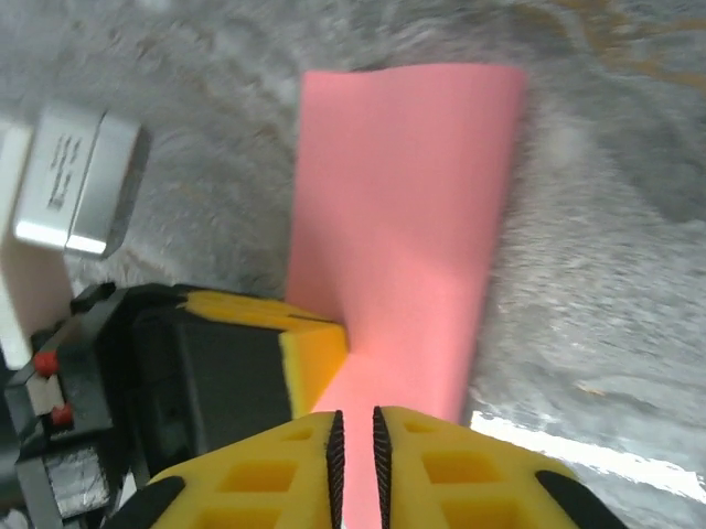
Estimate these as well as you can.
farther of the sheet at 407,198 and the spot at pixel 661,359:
sheet at 407,198
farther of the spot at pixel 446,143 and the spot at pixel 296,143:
spot at pixel 296,143
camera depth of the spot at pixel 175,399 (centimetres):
13.9
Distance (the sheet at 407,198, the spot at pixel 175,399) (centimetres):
10.3
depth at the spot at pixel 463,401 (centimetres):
15.8
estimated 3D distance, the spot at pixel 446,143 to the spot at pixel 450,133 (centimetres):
0.3
